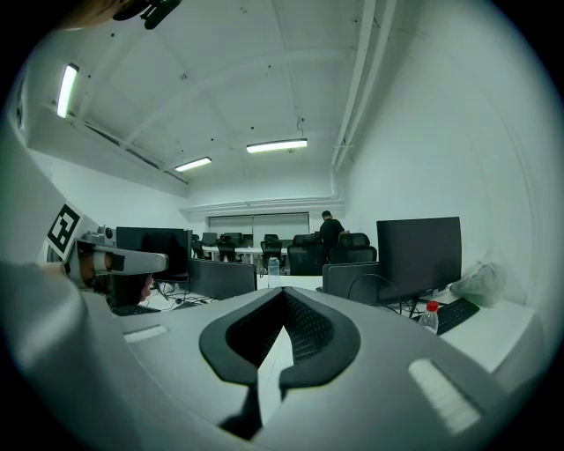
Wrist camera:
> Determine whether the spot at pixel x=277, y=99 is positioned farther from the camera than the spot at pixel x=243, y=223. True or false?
false
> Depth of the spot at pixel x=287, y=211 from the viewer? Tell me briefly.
About 4.04 m from the camera.
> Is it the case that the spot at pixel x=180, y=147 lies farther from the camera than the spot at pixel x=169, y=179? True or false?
false
